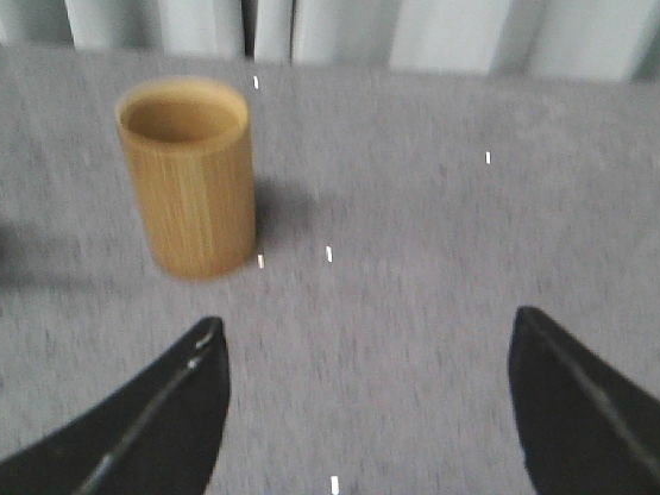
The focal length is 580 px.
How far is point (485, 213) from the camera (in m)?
0.513
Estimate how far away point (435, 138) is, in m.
0.590
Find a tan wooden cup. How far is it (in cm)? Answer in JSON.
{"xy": [184, 125], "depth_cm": 40.1}
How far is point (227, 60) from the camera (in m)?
0.665
